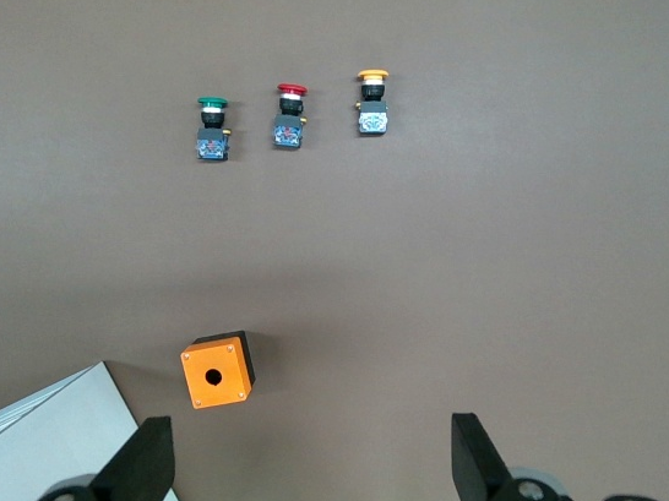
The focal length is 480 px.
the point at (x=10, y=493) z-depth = 45 centimeters
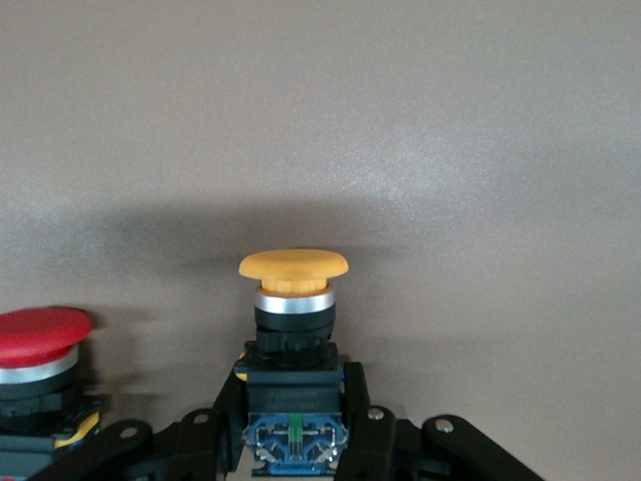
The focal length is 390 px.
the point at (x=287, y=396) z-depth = 13 centimeters
